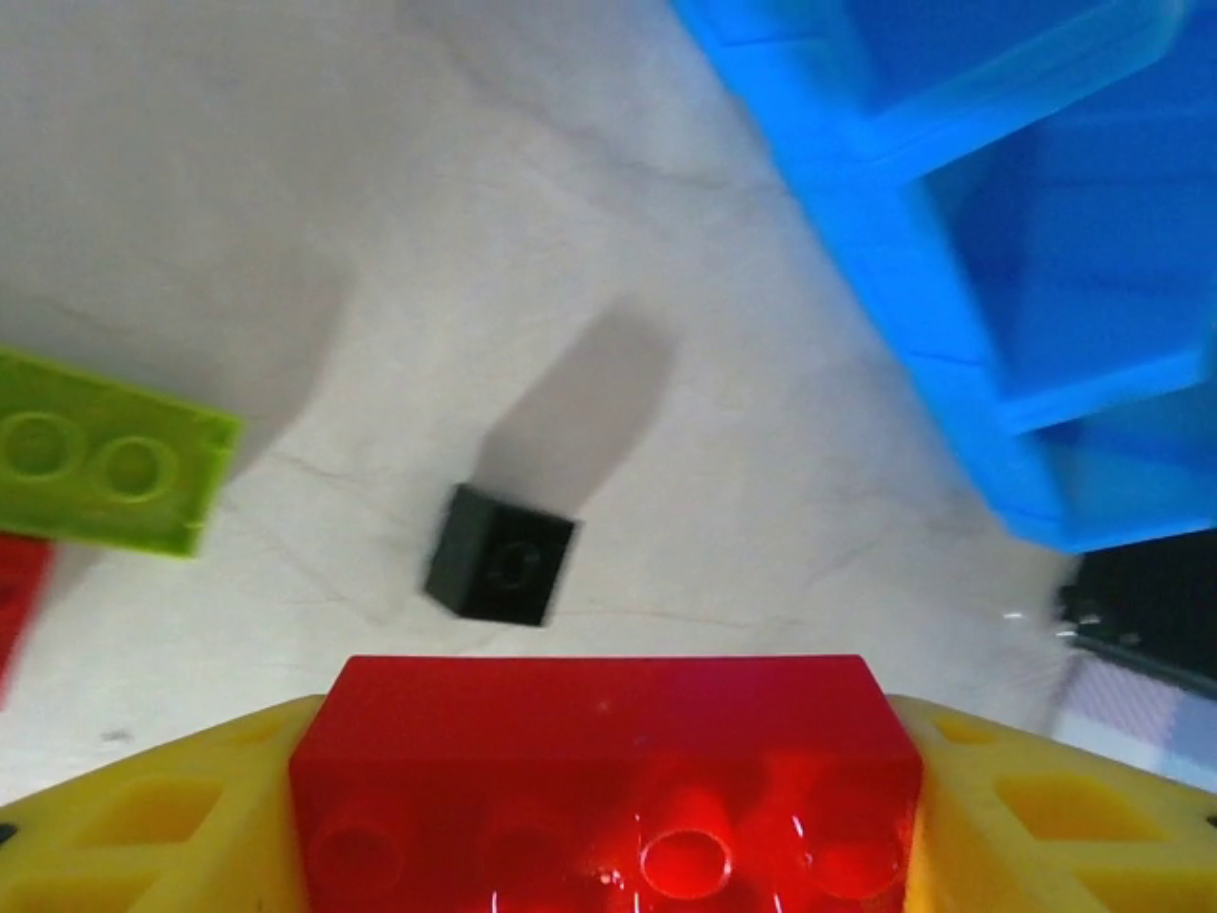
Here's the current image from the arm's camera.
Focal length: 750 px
To drag a cursor across this photo from the black cube at column 501, row 552 to the lime-green brick at column 107, row 465, which way would you move the mouse, left or right?
A. right
B. left
=> B. left
Would the right arm have the shorter reach to the lime-green brick at column 107, row 465, if arms stood at the photo's left and right edges?
A. yes
B. no
=> B. no
